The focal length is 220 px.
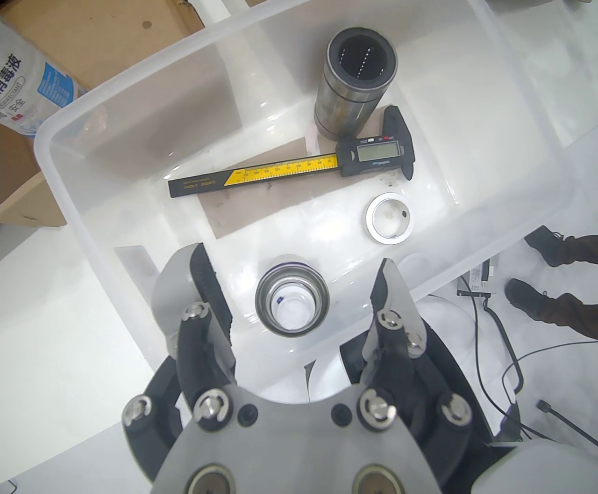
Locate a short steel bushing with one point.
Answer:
(291, 303)

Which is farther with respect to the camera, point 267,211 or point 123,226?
point 267,211

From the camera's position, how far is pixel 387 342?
3.21 inches

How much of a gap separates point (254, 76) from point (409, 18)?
0.148m

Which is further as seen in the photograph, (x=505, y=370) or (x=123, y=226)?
(x=505, y=370)

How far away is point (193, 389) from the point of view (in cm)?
6.8

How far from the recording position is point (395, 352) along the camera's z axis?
3.06 inches

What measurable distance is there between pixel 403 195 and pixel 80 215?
10.17 inches

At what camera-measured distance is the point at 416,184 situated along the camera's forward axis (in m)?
0.225

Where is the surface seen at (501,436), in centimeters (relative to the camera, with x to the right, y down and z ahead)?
(63.6, 55.2, 60.5)

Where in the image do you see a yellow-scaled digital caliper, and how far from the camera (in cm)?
[299, 170], 20.9 cm

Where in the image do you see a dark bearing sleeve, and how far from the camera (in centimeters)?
(354, 79), 14.9 centimeters

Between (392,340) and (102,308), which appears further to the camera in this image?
(102,308)

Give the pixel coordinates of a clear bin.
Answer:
(63, 186)

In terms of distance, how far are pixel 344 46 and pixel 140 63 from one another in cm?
13.1

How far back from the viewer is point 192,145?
19.4 cm

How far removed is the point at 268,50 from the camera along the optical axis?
0.141m

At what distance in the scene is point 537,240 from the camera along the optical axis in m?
0.935

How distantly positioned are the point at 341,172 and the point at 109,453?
0.383 metres

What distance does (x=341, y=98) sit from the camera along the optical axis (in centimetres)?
15.9

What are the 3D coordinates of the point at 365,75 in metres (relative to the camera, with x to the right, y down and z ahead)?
(0.054, -0.139, 0.165)

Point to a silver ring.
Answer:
[389, 218]
